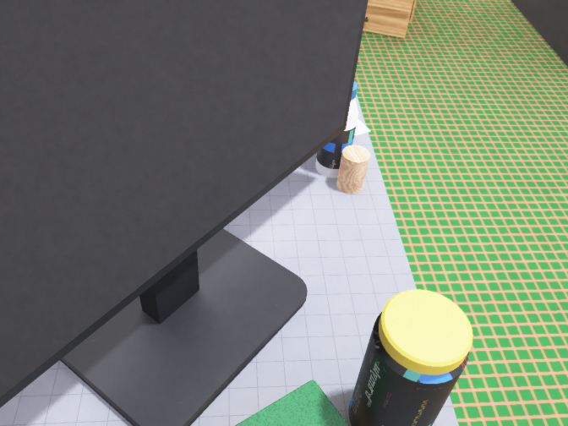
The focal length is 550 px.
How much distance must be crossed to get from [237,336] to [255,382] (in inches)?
1.85

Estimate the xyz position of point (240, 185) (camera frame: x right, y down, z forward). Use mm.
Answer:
(-41, -26, 516)

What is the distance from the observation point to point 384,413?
1.389ft

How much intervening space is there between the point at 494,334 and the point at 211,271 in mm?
999

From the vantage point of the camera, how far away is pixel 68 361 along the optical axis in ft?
1.649

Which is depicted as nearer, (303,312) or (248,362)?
(248,362)

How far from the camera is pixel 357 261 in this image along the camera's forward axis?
0.625m

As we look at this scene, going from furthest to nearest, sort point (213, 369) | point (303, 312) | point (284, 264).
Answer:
point (284, 264) → point (303, 312) → point (213, 369)

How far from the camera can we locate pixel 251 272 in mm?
591

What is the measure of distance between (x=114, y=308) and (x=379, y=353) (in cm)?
21.2

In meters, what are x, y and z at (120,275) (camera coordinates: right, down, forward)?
(-0.127, 0.048, 0.430)

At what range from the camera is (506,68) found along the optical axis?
2.330m

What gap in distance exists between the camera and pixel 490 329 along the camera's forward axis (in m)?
1.368

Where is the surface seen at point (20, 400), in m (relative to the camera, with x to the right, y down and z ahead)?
(-0.230, 0.164, 0.484)

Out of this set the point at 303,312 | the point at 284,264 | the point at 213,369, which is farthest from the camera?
the point at 284,264

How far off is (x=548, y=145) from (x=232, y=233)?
1.653 metres

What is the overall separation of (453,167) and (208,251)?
1.384 meters

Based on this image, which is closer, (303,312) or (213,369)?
(213,369)

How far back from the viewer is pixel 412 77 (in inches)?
87.52

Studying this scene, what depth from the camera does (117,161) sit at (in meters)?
0.367

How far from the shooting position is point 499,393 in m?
1.244

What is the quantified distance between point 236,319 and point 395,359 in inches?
8.13

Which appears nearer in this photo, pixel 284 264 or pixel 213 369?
pixel 213 369
